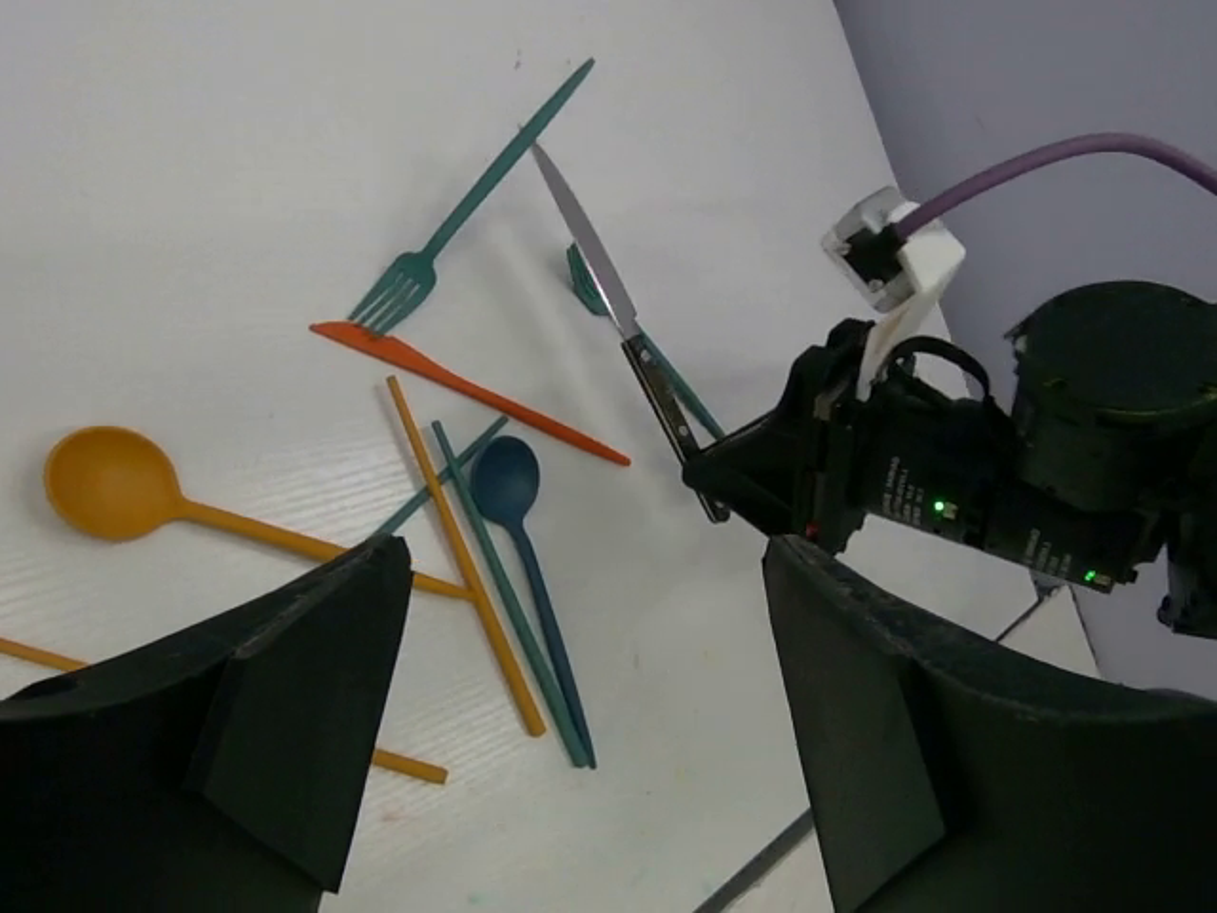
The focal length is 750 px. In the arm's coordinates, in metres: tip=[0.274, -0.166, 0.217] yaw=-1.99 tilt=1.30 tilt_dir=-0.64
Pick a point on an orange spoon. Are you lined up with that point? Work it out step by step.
Orange spoon: pixel (115, 485)
Where the gripper would land if lowered vertically: (297, 642)
Gap right in the picture ~ -0.075 m
Gap up in the picture ~ 0.050 m
Picture right, in the arm's axes = (cos(yaw), sin(yaw)) = (cos(-1.99), sin(-1.99)) = (-0.407, -0.913)
Picture up, in the arm's axes = (-sin(yaw), cos(yaw)) = (0.913, -0.407)
Move = gap right * picture right + gap up * picture up = -0.075 * (-0.407, -0.913) + 0.050 * (0.913, -0.407) = (0.076, 0.048) m
New position = tip + move = (0.274, -0.166) + (0.076, 0.048) = (0.350, -0.118) m
Distance to move = sqrt(0.076**2 + 0.048**2) = 0.090 m
Lined up (within 0.02 m)? 0.090 >= 0.02, so no
